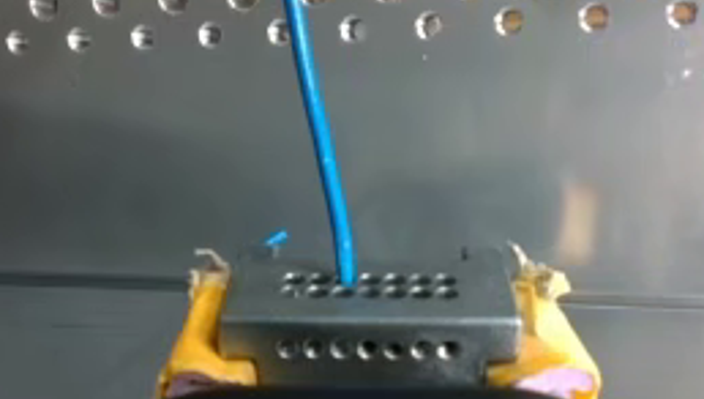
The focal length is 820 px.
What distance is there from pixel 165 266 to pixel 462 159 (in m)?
0.093

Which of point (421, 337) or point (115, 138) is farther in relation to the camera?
point (115, 138)

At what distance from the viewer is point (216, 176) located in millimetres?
233

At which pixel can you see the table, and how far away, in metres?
(675,162), 0.199 metres

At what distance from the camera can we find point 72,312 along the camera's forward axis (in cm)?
25.2

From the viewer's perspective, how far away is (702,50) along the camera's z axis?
195 mm

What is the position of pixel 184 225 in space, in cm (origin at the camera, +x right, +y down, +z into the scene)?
(-4.8, 0.8, 23.8)

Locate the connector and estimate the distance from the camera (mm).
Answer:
(372, 318), 116 mm

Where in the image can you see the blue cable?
(317,107)

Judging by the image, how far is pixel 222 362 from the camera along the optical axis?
11.8cm

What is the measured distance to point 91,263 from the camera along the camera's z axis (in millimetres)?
248

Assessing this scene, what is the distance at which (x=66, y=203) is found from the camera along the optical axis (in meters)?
0.248

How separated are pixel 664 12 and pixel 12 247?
0.196 m

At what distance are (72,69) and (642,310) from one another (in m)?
0.171

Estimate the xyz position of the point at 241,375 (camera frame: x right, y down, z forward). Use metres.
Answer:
(-0.016, 0.026, 0.119)

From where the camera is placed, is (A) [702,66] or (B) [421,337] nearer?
(B) [421,337]

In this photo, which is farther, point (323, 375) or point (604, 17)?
point (604, 17)

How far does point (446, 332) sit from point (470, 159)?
103mm

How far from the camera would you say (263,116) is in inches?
8.96

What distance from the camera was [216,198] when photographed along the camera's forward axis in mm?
234
